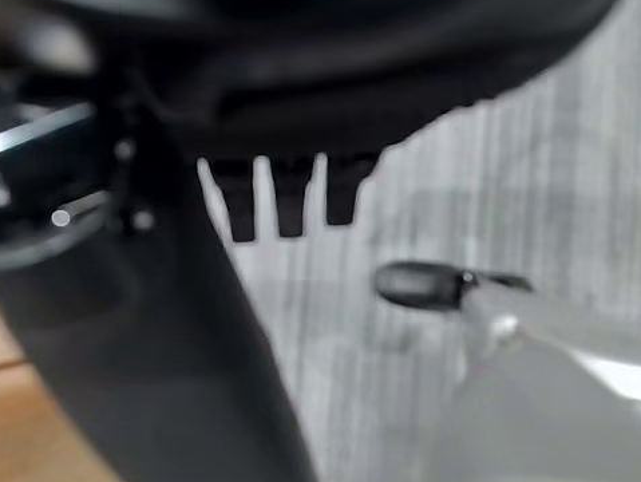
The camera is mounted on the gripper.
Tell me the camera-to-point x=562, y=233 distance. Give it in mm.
596

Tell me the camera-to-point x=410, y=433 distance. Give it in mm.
618

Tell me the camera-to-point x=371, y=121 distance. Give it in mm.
64

